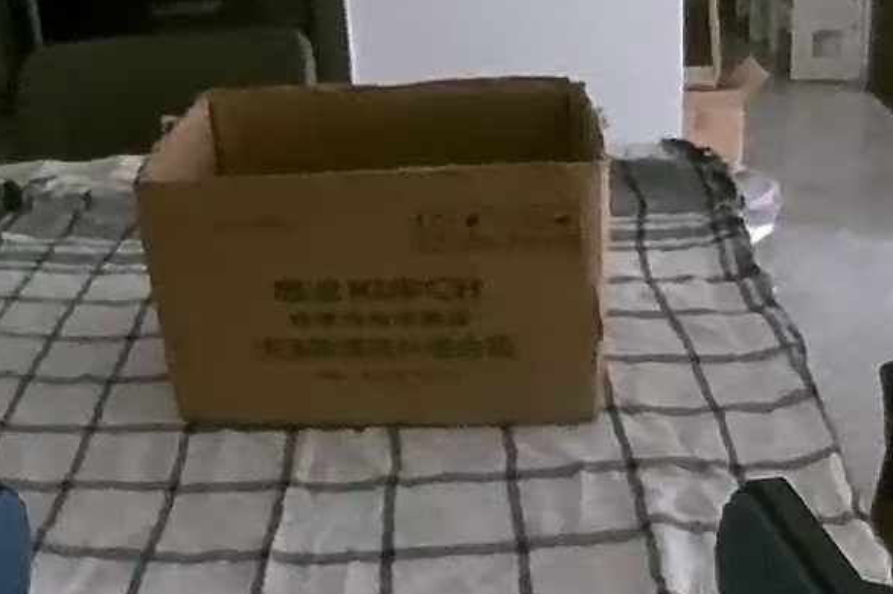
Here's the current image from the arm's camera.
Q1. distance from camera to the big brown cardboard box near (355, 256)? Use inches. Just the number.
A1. 18

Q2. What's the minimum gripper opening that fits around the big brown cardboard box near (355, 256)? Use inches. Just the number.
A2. 9

